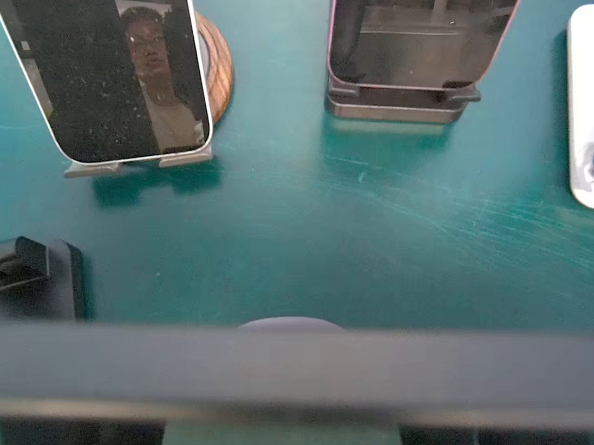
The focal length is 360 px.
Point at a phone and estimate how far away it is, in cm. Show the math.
Pixel: (100, 24)
Edge pixels: (21, 67), (197, 39)
Span in the image = sqrt((197 - 21)**2 + (67 - 39)**2) = 178 px
Physical span ~ 7.2 cm
Distance = focal length * physical span / span in the image = 360 * 7.2 / 178 = 14.6 cm
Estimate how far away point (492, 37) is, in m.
0.151
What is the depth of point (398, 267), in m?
0.168
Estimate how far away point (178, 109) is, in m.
0.163
